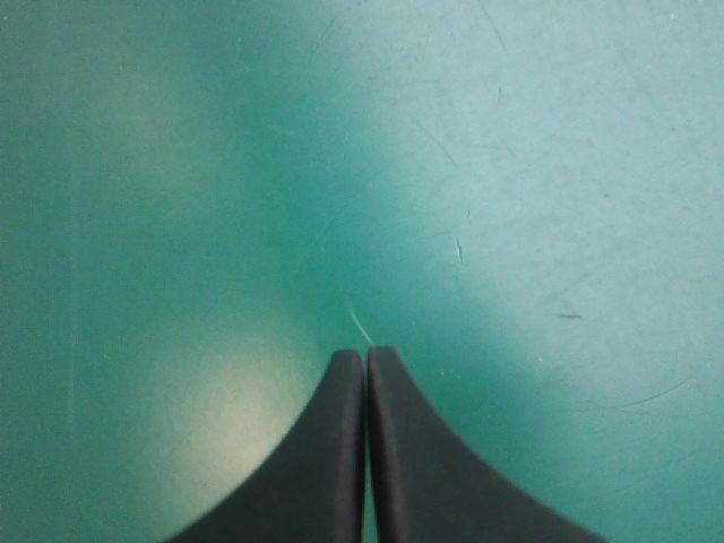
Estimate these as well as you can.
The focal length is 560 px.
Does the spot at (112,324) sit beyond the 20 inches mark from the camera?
no
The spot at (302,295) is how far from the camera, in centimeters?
25.8 centimeters
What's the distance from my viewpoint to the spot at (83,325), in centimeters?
27.7 centimeters
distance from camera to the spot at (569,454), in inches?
8.9 inches
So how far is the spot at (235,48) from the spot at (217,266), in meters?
0.110 meters
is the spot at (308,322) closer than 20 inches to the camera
yes
